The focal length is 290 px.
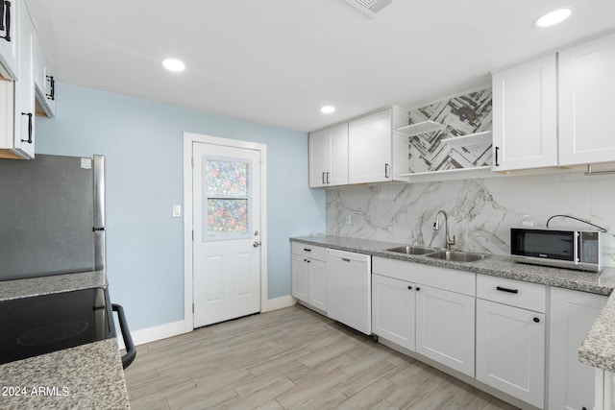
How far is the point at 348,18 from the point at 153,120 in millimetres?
2170

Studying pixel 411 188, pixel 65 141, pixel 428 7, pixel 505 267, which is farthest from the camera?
pixel 411 188

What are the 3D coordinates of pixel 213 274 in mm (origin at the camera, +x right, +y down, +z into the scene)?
(-1043, 770, 3262)

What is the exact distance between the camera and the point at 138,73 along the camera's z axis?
2.29 m

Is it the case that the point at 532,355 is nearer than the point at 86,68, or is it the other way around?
the point at 532,355

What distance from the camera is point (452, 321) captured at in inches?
85.5

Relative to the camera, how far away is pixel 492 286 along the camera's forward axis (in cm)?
196

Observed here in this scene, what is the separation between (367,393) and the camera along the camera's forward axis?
82.0 inches

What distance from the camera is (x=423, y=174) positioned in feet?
9.31

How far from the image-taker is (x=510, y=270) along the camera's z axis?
1903mm

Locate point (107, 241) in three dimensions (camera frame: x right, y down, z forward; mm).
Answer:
(-1804, 329, 2639)

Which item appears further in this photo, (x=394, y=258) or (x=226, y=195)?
(x=226, y=195)

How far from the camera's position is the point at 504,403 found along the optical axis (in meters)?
1.96

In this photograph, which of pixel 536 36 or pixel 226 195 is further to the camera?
pixel 226 195

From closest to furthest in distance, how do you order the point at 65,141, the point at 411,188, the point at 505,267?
the point at 505,267 < the point at 65,141 < the point at 411,188

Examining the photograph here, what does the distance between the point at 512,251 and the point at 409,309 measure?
893mm

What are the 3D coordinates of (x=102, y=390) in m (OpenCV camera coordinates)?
(-0.46, 0.42, 0.66)

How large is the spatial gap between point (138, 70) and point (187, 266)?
1.87 m

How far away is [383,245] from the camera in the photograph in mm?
3160

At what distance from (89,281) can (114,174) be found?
1322 mm

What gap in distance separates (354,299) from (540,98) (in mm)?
2214

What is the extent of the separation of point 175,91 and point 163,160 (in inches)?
27.4

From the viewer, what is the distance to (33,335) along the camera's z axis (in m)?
0.99
